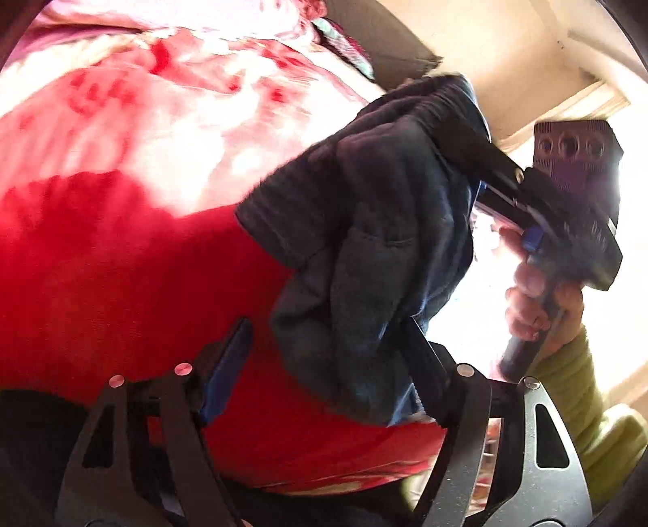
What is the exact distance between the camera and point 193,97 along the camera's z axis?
0.495 feet

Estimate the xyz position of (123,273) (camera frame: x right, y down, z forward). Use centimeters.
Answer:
(-8.9, 0.6, 8.4)

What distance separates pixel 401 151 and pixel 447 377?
0.269ft

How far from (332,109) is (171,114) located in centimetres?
24.8

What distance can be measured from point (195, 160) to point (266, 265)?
8.0cm

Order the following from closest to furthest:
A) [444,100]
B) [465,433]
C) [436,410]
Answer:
[465,433], [436,410], [444,100]

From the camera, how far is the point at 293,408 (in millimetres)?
115

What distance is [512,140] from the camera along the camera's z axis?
153.7cm

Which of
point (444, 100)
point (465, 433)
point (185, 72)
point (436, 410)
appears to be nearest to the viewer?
point (465, 433)

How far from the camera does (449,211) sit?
0.092 m

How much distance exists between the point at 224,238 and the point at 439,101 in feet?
0.417

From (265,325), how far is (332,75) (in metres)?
0.669

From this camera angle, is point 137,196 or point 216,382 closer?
point 216,382

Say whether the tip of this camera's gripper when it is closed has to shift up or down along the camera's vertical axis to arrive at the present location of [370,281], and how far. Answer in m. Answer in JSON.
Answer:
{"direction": "up", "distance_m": 0.026}

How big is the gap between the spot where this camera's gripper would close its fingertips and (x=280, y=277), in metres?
0.034

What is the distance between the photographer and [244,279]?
12.4cm

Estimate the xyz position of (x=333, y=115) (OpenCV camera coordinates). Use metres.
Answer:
(0.013, -0.196, 0.303)

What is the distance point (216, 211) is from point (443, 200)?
115 millimetres

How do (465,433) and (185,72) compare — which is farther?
(185,72)

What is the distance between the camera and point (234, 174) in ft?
0.493

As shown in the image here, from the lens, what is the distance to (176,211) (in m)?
0.112

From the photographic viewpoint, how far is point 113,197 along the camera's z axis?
0.088 m

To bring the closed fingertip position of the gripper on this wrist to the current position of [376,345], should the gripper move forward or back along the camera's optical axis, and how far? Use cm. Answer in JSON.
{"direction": "back", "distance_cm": 3.0}

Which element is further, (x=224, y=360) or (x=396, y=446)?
(x=396, y=446)

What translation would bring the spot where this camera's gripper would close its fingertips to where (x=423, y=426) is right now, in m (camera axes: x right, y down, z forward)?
(0.087, 0.113, 0.040)

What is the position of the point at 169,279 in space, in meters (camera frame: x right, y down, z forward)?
(-0.071, 0.010, 0.099)

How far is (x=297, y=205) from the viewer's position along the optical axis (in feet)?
0.344
